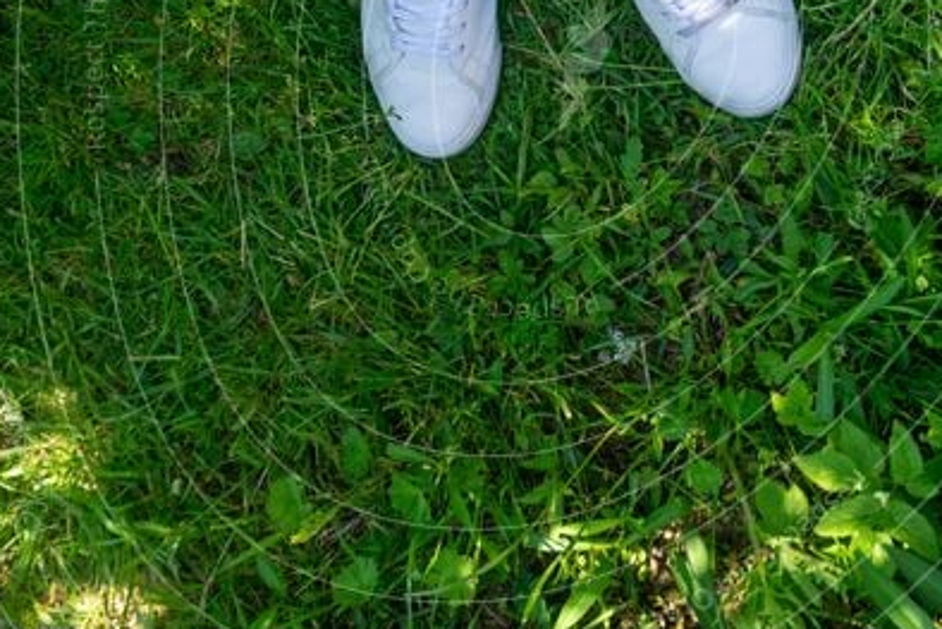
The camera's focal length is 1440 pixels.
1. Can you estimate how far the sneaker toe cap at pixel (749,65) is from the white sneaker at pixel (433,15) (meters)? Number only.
0.246
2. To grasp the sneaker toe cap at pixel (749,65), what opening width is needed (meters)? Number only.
0.089
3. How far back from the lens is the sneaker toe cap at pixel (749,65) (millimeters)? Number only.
1114
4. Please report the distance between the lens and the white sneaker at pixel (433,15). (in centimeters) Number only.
108.6
